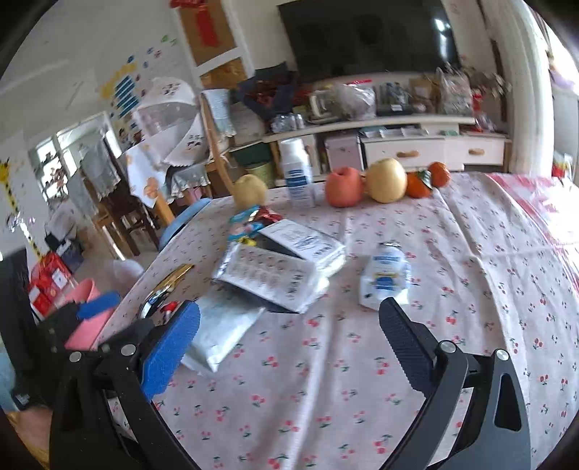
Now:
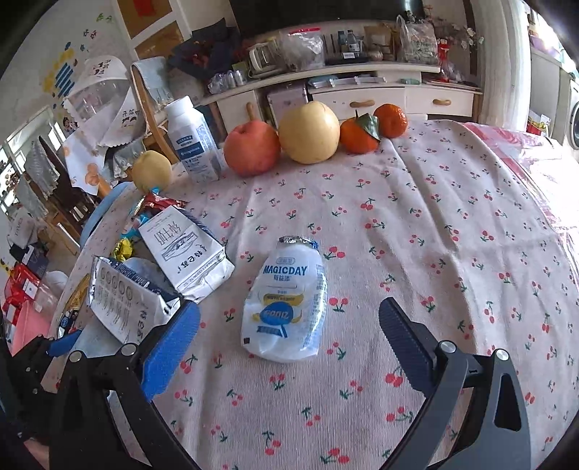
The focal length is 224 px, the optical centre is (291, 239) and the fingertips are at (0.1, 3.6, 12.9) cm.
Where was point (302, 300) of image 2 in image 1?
[398, 275]
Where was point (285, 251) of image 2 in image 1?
[385, 249]
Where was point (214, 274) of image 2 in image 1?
[336, 263]
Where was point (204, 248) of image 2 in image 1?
[330, 245]
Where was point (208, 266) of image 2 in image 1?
[333, 257]
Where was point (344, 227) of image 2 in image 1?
[413, 242]
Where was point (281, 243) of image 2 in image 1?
[382, 245]
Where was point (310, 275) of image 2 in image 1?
[402, 262]
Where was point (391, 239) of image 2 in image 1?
[442, 249]
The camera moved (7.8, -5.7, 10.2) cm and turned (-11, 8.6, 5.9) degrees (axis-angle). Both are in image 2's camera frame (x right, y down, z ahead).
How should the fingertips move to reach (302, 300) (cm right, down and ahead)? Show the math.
Match in image 1: (398, 275)
Lens distortion: small
With the camera's turn undone = (398, 275) rotated by (11, -8.6, -5.9) degrees = (359, 222)
Parallax in y = 222 - 300 = -78 px
Pixels from centre = 222 - 239 = -17 px
Depth = (focal length * move down - pixels from centre * move ahead) / parallax = (224 * (-5.7) - (-17) * 10.2) / (-78) = (-1276.8 - (-173.4)) / (-78) = -1103.4 / (-78) = 14.1 cm
Right of the camera = (x - centre x) * depth / focal length = (302 - 291) * 14.1 / 224 = 0.7 cm
Down from the camera = (y - centre y) * depth / focal length = (300 - 239) * 14.1 / 224 = 3.8 cm
From the fingertips = (right, down, depth) - fingertips = (0.7, 3.8, 14.1) - (0.1, 3.6, 12.9) = (0.6, 0.2, 1.2) cm
Is that point where the fingertips would close? maybe
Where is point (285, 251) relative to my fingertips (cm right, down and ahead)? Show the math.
Match in image 1: (385, 249)
Lens distortion: too large to triangulate
Depth by eye ~ 16.6 cm
Right of the camera = (x - centre x) * depth / focal length = (285 - 291) * 16.6 / 224 = -0.4 cm
Down from the camera = (y - centre y) * depth / focal length = (251 - 239) * 16.6 / 224 = 0.9 cm
From the fingertips = (right, down, depth) - fingertips = (-0.4, 0.9, 16.6) - (0.1, 3.6, 12.9) = (-0.5, -2.7, 3.7) cm
Is that point where the fingertips would close? no
